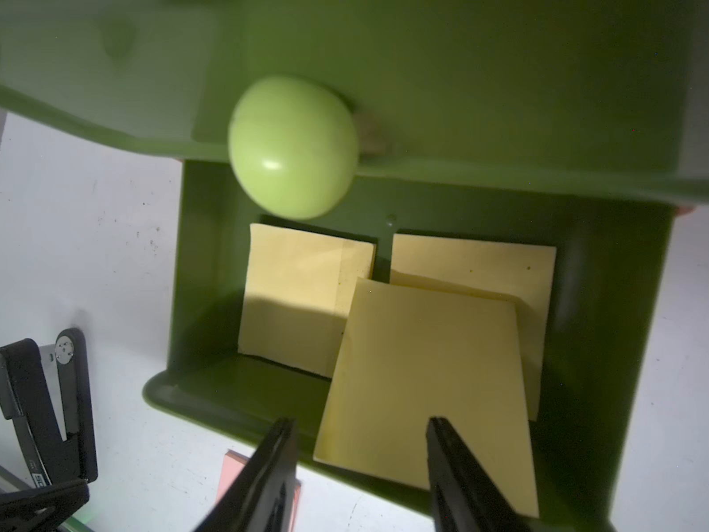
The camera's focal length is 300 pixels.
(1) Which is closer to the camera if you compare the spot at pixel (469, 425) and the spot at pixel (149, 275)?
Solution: The spot at pixel (469, 425).
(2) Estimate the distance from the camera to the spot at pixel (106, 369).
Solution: 31.1 cm.
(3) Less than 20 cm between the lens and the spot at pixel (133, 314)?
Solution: No.
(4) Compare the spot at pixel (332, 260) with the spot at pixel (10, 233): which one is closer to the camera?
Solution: The spot at pixel (332, 260).
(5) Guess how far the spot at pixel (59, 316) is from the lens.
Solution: 33.5 cm.
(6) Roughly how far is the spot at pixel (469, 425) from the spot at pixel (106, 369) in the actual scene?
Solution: 36.7 cm.
